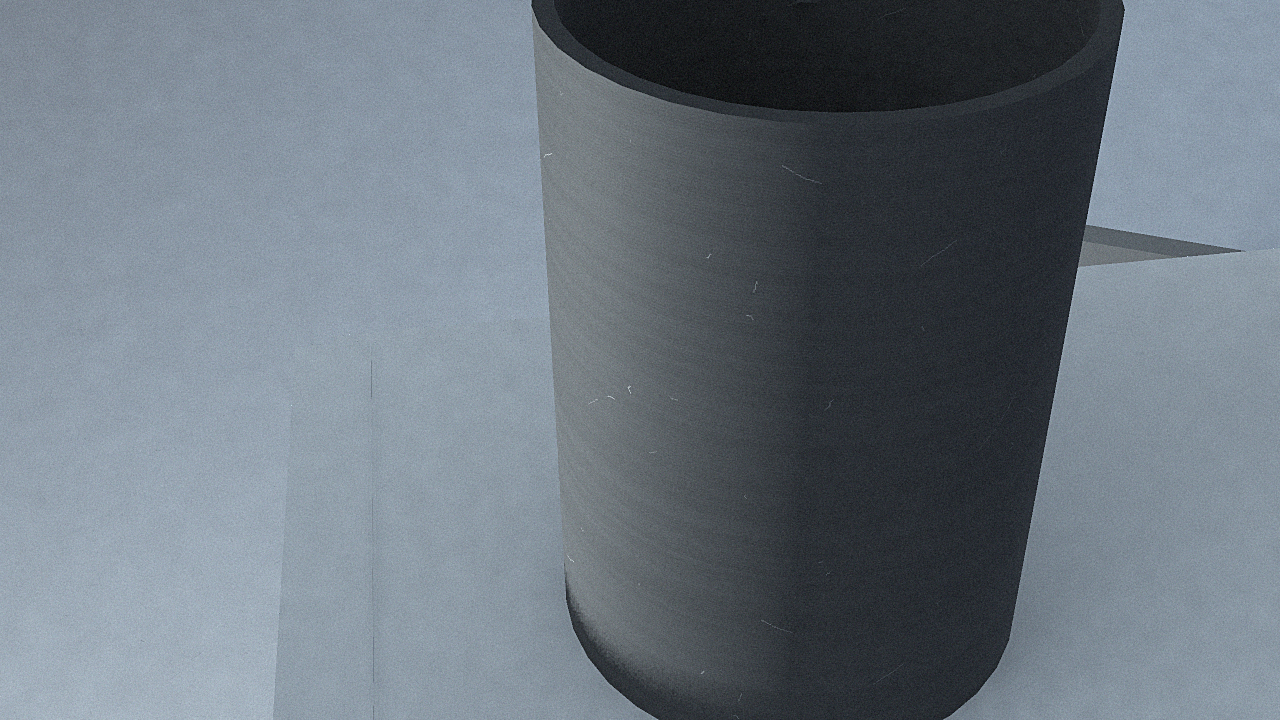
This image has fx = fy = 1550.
Which is nearer to us in this shot, the mug @ 808,334 or the spot at pixel 1257,2?
mug @ 808,334
Give me the range from the camera to the spot at pixel 885,378. Give it in centimetres.
20.2
Find the distance between the spot at pixel 982,92 and the camera. Give it in centimetres.
24.6
